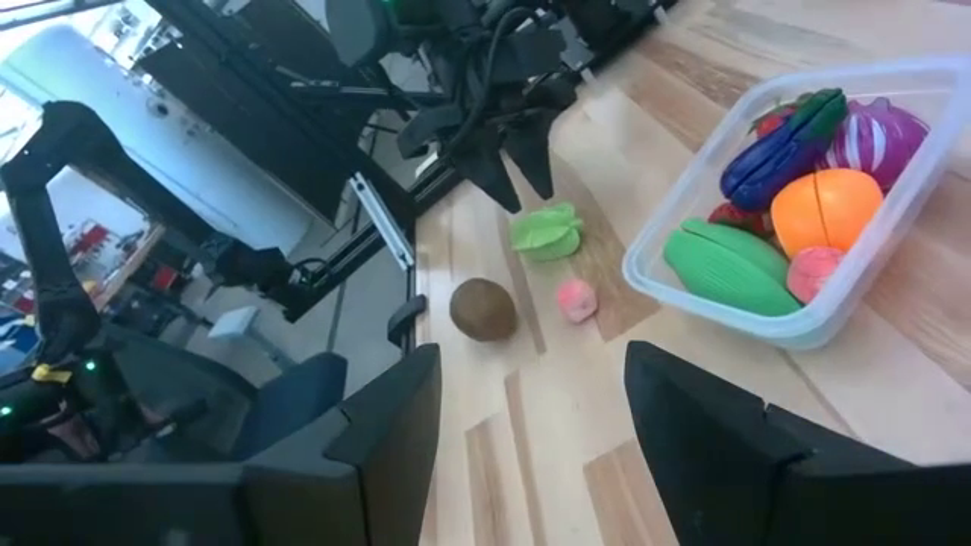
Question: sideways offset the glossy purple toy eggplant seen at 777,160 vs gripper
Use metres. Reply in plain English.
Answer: The horizontal offset in the image from the tool tip to the glossy purple toy eggplant seen at 777,160 is 0.147 metres to the right.

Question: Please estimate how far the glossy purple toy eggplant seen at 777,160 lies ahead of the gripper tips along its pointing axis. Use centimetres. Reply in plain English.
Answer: Along the gripper's pointing direction, the glossy purple toy eggplant seen at 777,160 lies ahead of the fingertips by 17.7 centimetres.

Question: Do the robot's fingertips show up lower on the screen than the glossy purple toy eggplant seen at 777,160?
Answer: Yes.

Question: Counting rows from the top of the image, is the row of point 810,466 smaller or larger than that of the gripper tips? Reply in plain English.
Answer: The row number is larger for point 810,466.

